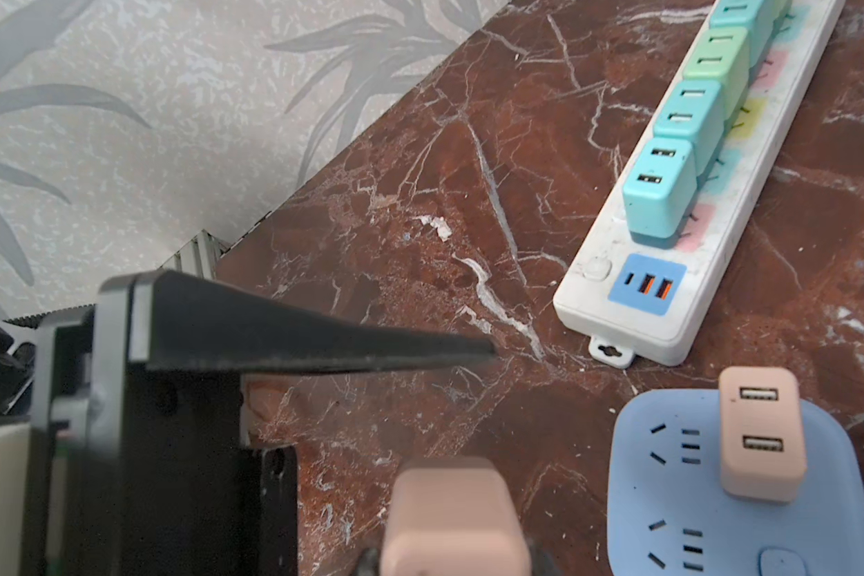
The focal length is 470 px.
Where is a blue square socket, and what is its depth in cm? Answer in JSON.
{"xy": [688, 119], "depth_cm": 26.0}
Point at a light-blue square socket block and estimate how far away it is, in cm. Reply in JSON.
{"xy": [757, 573], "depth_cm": 19.0}
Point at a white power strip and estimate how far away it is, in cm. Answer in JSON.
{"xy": [624, 331], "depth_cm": 26.8}
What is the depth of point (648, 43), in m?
0.421
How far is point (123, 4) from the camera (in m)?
0.481
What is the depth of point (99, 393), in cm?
9.5
